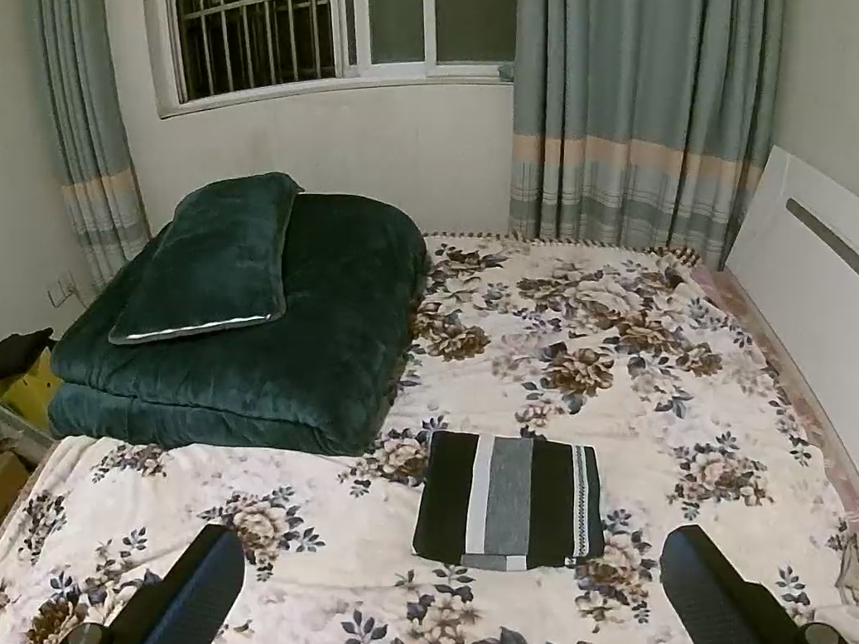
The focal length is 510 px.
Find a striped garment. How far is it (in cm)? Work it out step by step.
Pixel: (504, 503)
Edges: (422, 496), (599, 510)
Apparent span = √((599 - 422)² + (510 - 496)²) = 178 px
Physical span ≈ 27.7 cm
Distance from the camera = focal length · physical span / apparent span = 510 · 27.7 / 178 = 79.4 cm
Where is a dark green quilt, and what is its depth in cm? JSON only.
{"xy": [311, 380], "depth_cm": 86.3}
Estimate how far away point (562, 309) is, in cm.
120.9
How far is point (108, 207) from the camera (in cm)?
161.6
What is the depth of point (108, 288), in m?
1.086
